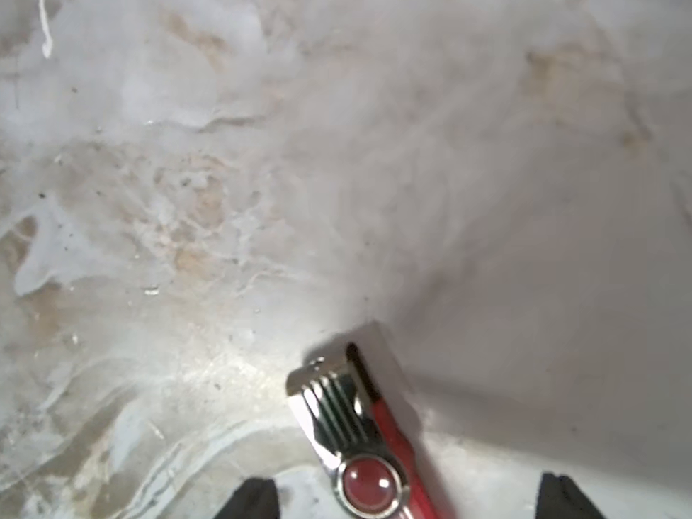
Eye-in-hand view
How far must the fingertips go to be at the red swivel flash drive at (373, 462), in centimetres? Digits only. 1.6
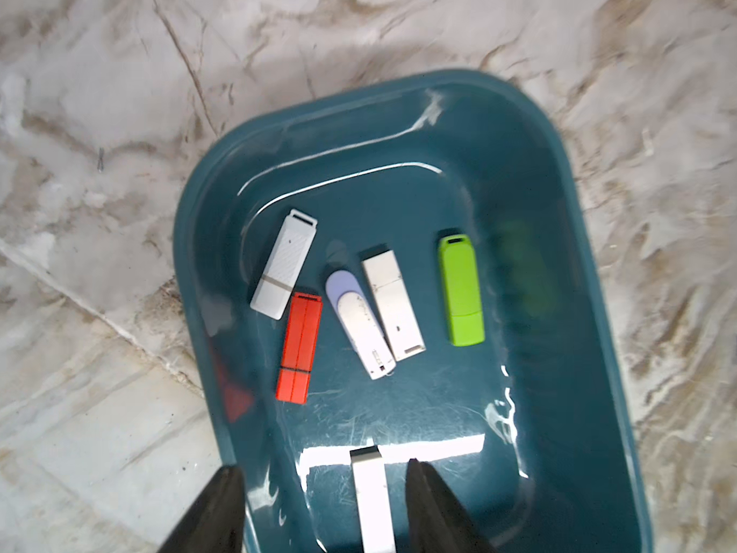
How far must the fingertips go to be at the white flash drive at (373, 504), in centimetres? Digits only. 13.1
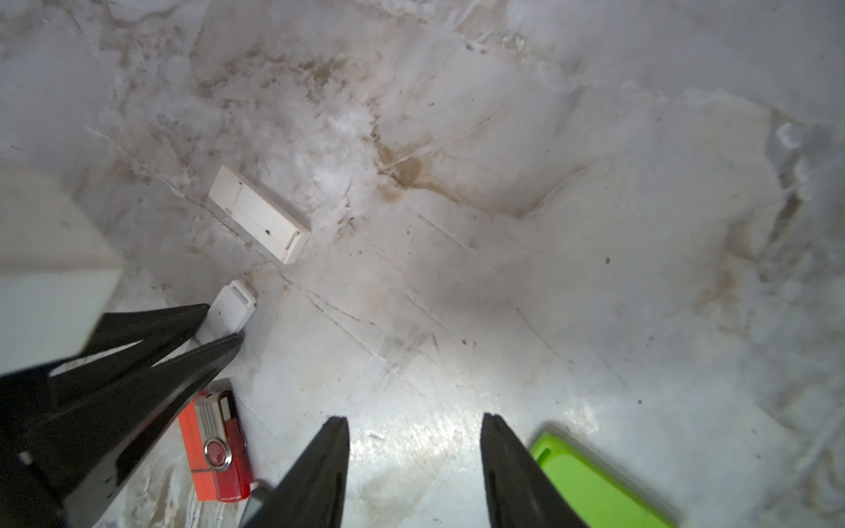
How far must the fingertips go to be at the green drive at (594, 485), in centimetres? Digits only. 7.5
